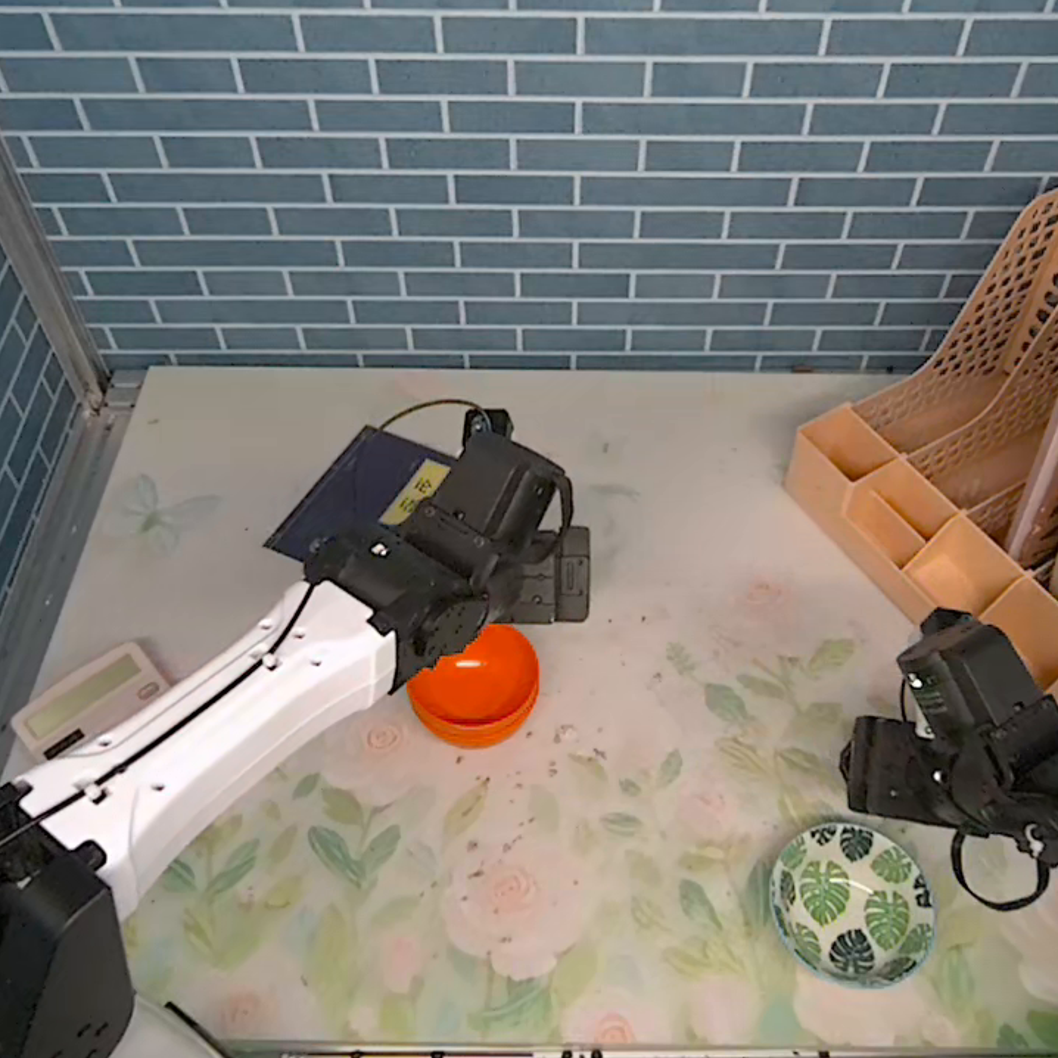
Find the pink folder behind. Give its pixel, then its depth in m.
(1039, 520), 0.939 m
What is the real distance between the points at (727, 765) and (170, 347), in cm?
77.8
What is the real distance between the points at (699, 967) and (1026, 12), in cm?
84.2
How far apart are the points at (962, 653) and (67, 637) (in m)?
0.806
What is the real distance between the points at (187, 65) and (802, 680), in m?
0.787
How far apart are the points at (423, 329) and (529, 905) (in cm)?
63.8
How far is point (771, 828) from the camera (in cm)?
90.5
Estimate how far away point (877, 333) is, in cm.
123.1
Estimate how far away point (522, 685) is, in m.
0.911
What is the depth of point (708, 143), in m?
1.037
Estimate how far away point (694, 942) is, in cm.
85.4
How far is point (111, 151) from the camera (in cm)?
104.6
